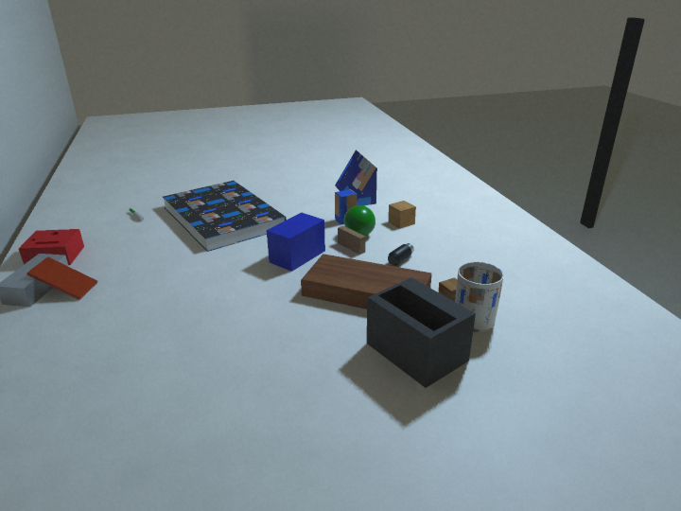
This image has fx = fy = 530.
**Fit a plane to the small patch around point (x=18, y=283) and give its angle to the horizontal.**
2°

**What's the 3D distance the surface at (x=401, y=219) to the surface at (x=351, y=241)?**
13 cm

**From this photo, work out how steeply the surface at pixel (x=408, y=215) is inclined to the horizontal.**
89°

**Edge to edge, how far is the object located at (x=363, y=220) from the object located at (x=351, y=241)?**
1 cm

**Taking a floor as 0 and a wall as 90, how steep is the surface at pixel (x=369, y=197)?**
90°

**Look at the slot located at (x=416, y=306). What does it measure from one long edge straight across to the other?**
4 cm

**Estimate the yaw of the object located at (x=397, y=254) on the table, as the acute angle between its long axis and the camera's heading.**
40°

